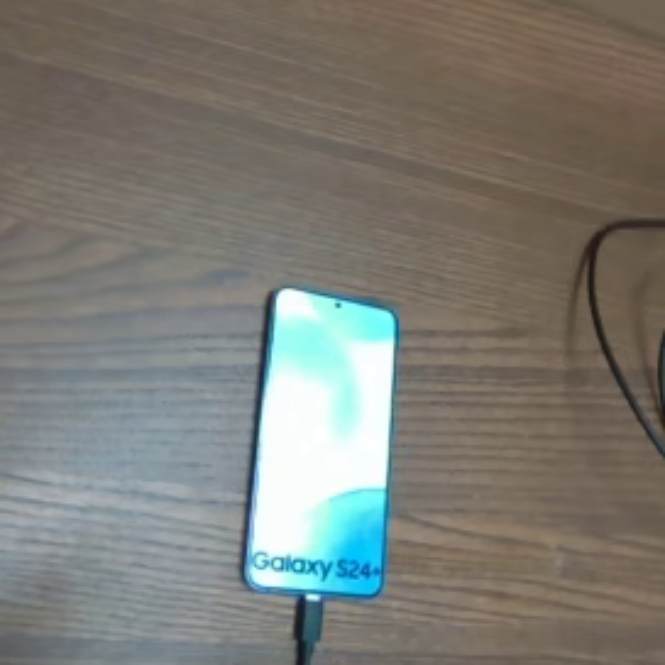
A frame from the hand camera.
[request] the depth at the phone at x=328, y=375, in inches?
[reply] roughly 16.8 inches
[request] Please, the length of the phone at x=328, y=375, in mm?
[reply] roughly 156 millimeters
